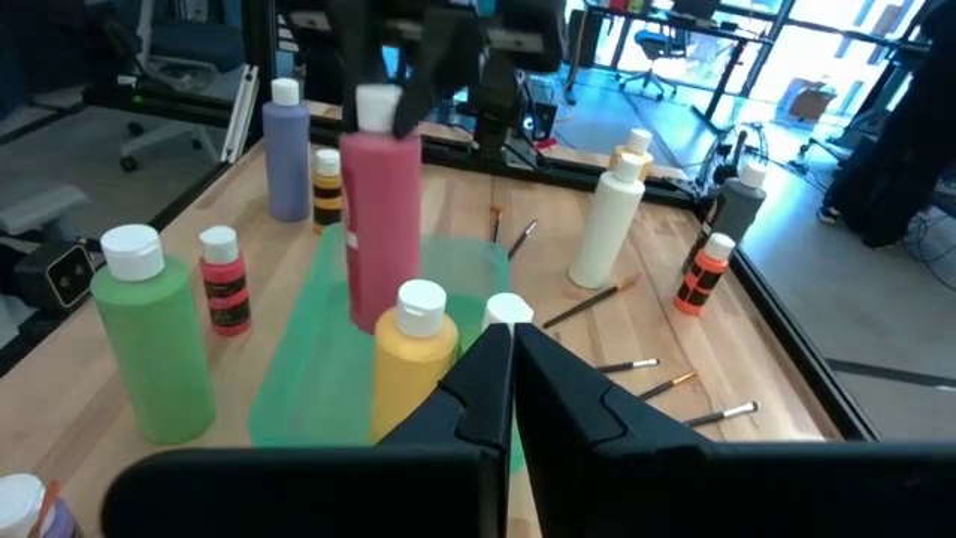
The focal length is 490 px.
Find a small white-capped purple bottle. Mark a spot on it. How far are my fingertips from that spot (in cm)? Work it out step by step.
Where the fingertips would meet: at (522, 347), depth ≈ 10.9 cm
Small white-capped purple bottle: at (284, 112), depth ≈ 52.2 cm
Forward = object depth - fingertip depth = 52.2 - 10.9 = 41.3 cm
Right of the fingertips ≈ -21.6 cm
Down from the fingertips ≈ -18.2 cm
Total distance = √(forward² + right² + down²) = √(41.3² + (-21.6)² + (-18.2)²) = 50.0 cm
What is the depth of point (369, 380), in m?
0.423
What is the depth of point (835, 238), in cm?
294.8
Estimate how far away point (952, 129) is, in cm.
253.5
